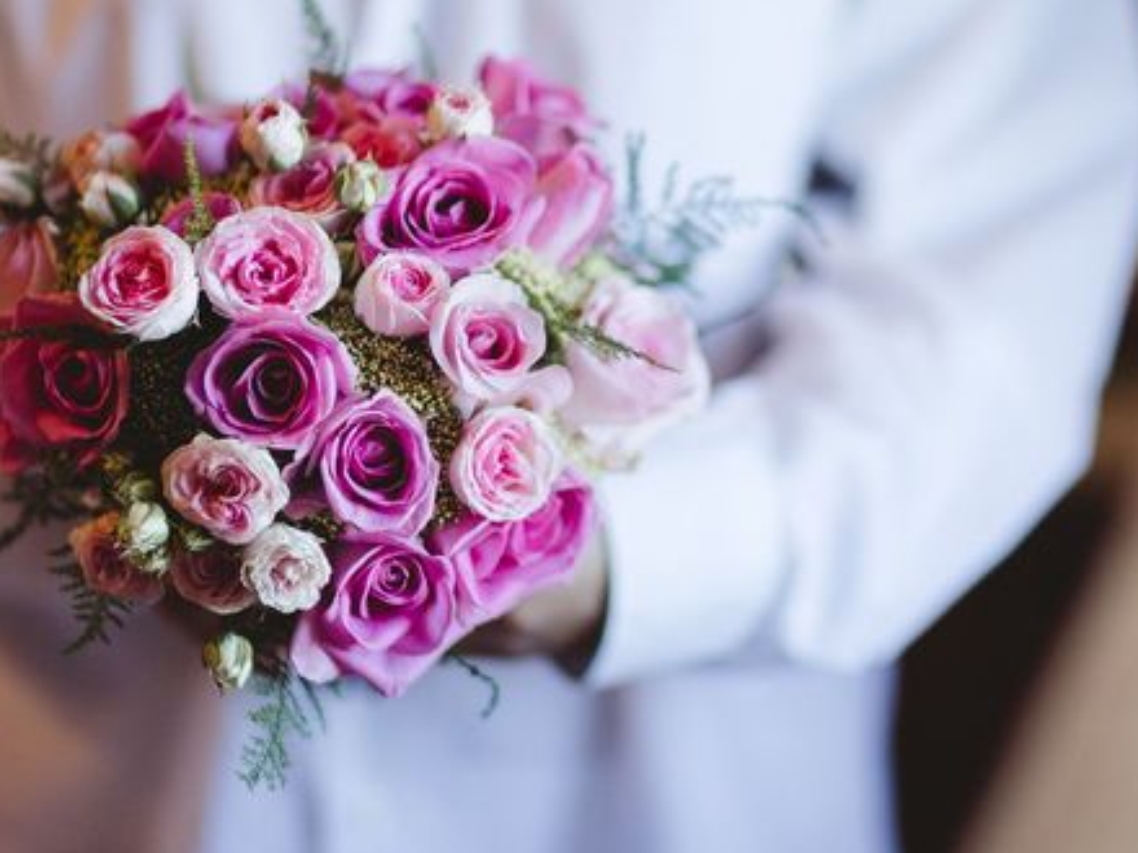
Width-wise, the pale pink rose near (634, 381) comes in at 2 inches.
